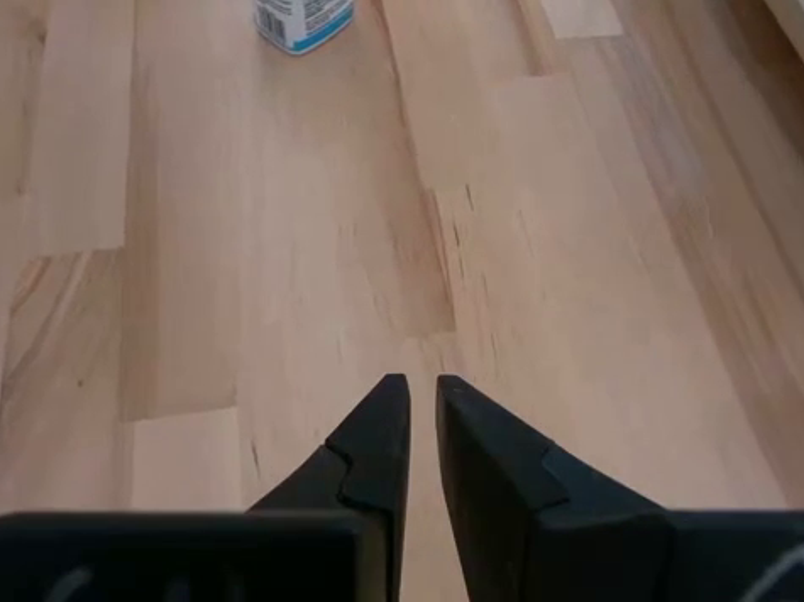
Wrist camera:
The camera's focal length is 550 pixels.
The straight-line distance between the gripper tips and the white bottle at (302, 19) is 23.7 cm.
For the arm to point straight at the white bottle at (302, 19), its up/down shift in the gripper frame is 9.3 cm up.
